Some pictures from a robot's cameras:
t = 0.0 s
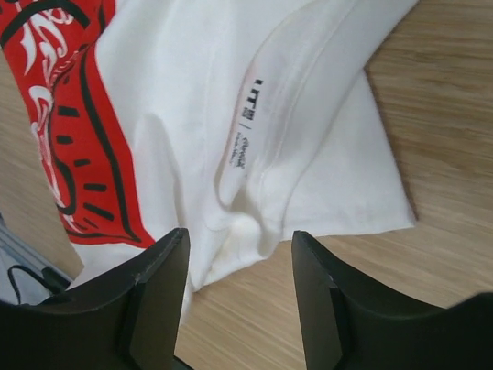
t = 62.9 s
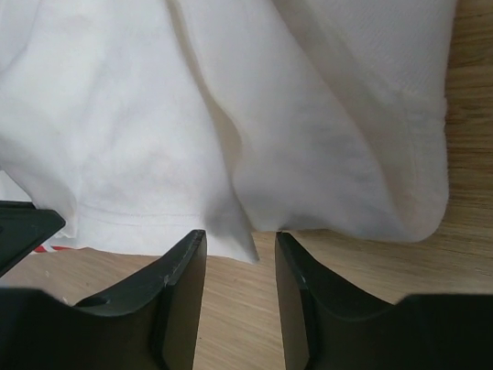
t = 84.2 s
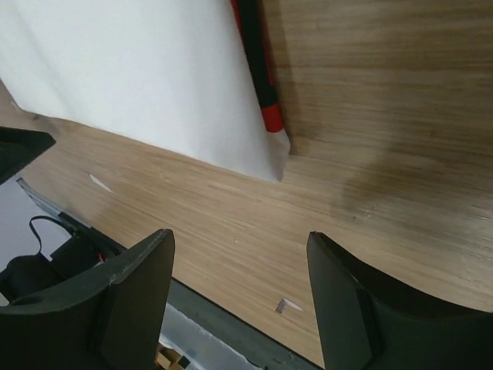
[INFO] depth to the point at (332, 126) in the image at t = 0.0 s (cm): 17.6
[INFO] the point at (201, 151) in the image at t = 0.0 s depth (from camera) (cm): 24.2
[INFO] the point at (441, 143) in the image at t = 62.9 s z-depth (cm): 9.7
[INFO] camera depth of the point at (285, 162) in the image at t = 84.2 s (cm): 14.6
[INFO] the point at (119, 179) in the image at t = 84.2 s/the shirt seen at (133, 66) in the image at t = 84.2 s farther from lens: point at (119, 179) in the image at t = 84.2 s
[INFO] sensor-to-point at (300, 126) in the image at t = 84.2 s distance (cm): 13.4
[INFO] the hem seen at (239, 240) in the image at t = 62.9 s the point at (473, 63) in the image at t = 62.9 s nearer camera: point at (473, 63) in the image at t = 62.9 s
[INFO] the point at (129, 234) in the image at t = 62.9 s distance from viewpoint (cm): 19.6
